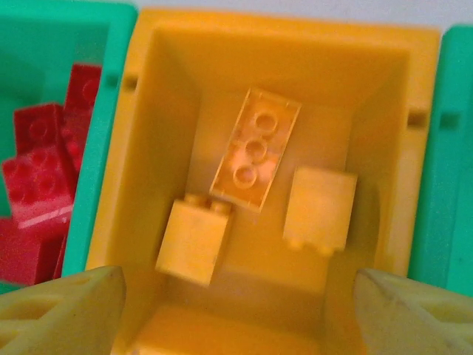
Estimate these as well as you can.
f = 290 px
**If the wrist turned the camera away from the yellow brick at <321, 201>, would it be turning right or left?**
left

**If the photo were rotated a quarter turn counterclockwise, would the yellow brick at <321, 201> end up nearer the top or bottom?**
top

